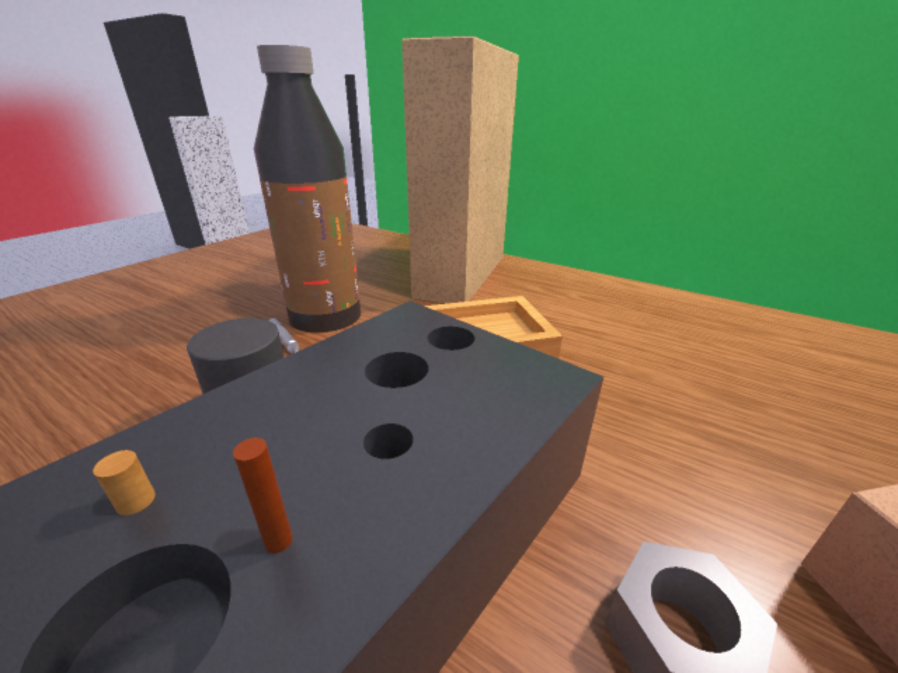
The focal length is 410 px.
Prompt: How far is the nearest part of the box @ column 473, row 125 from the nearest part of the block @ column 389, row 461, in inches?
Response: 4.5

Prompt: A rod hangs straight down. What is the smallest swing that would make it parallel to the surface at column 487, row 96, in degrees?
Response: 0

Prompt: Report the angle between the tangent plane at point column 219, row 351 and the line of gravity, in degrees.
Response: 89

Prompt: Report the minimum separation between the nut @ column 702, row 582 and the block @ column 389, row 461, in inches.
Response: 1.3

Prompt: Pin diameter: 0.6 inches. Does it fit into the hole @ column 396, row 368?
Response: Yes

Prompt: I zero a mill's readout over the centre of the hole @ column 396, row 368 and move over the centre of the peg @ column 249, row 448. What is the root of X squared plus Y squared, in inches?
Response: 3.1

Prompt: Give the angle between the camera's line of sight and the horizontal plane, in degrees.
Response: 30

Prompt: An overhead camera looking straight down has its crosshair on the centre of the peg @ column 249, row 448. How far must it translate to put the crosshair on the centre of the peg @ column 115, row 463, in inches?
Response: 1.7

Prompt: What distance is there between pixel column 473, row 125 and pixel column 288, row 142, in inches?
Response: 4.8

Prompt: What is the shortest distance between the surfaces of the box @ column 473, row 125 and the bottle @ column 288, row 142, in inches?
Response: 1.8

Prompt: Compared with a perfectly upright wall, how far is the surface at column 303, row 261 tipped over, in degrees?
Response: 0

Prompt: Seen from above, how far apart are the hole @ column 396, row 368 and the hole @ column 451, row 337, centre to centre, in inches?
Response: 1.3

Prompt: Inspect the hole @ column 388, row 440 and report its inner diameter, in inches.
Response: 0.6

